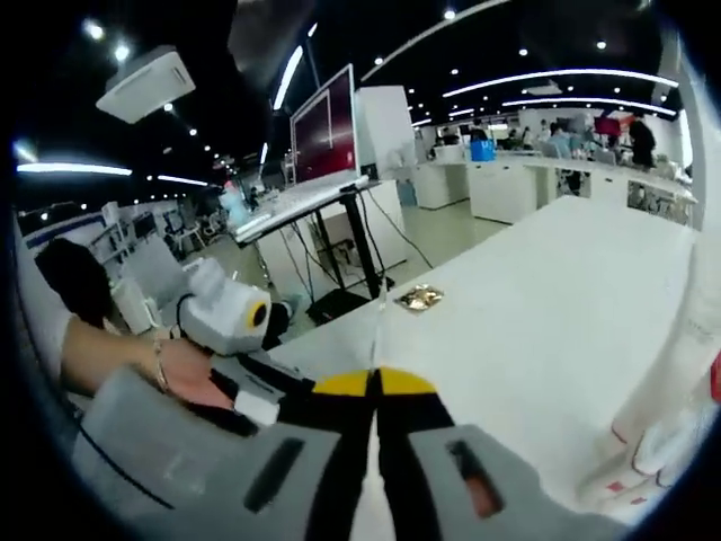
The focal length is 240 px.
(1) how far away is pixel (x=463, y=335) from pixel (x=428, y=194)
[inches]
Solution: 139.5 inches
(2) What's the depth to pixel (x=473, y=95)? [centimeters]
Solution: 429.0 centimeters
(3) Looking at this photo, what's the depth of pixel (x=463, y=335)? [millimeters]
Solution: 276 millimeters
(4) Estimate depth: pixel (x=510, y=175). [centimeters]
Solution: 213.1 centimeters
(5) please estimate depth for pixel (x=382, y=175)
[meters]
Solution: 4.143 meters
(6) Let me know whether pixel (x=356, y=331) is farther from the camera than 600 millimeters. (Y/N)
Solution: N
